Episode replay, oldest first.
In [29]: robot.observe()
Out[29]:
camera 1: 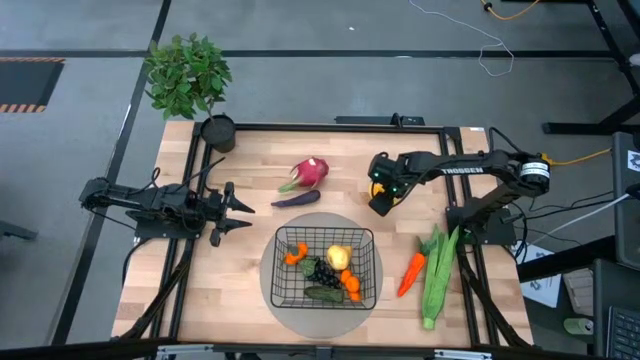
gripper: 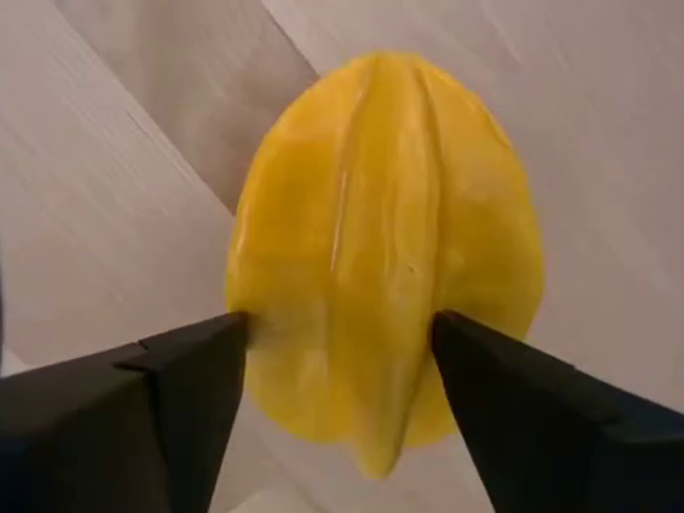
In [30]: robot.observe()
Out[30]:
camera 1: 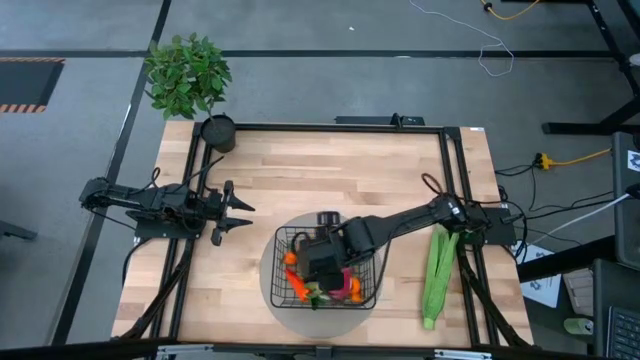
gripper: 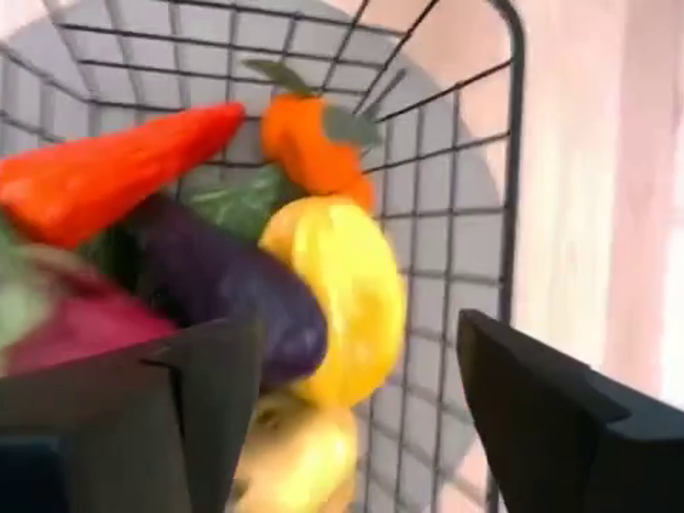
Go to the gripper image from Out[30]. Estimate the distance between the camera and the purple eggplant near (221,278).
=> Approximately 0.186 m.
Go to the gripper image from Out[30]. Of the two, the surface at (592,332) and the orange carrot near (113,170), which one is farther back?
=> I'd go with the surface at (592,332).
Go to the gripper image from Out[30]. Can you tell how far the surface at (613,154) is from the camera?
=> Depth: 0.338 m.
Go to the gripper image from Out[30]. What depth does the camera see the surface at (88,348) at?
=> I'd say 0.142 m.
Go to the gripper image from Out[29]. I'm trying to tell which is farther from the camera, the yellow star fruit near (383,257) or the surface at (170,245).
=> The surface at (170,245) is further away.
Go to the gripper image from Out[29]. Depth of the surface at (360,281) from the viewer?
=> Looks like 0.101 m.
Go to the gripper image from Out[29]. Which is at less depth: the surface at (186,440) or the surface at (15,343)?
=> It's the surface at (186,440).
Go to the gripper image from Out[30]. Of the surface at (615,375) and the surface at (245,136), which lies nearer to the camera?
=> The surface at (245,136) is closest.
